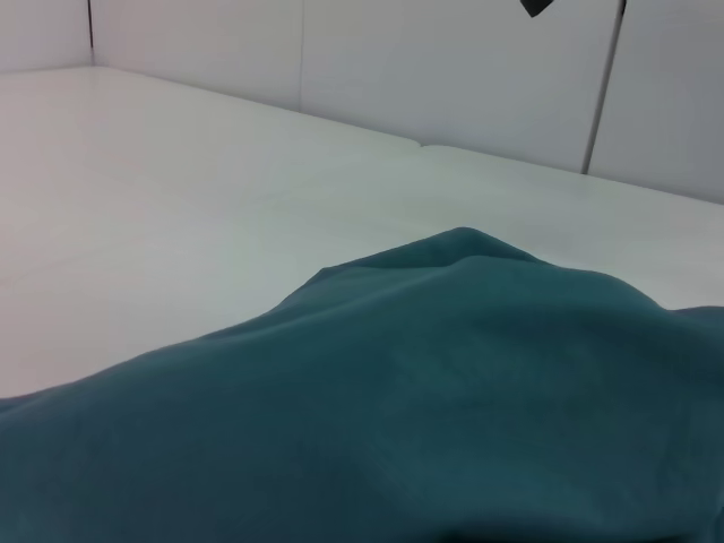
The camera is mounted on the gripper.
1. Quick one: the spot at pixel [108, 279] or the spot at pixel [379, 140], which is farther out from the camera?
the spot at pixel [379, 140]
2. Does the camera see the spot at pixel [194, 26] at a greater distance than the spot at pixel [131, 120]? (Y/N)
Y
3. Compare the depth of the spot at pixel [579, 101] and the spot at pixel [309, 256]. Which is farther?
the spot at pixel [579, 101]
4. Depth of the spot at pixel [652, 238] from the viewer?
~0.550m
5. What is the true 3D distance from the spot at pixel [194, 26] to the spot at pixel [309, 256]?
~0.616m
